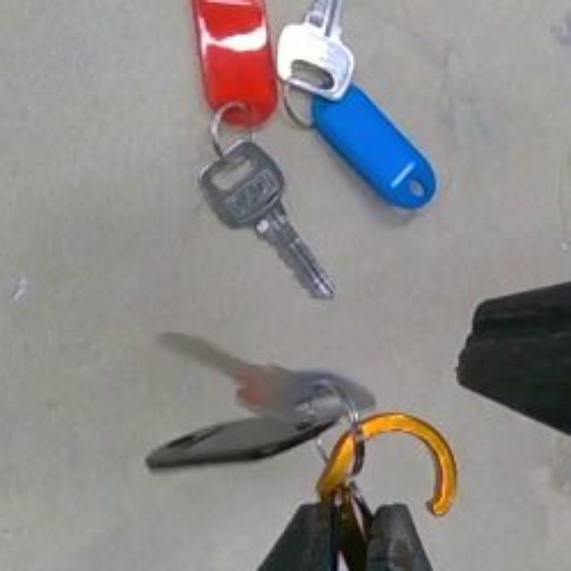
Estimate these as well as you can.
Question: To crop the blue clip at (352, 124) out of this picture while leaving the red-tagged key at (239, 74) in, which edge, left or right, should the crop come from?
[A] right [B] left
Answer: A

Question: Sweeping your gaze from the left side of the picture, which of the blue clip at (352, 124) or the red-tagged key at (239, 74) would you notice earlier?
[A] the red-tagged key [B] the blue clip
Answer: A

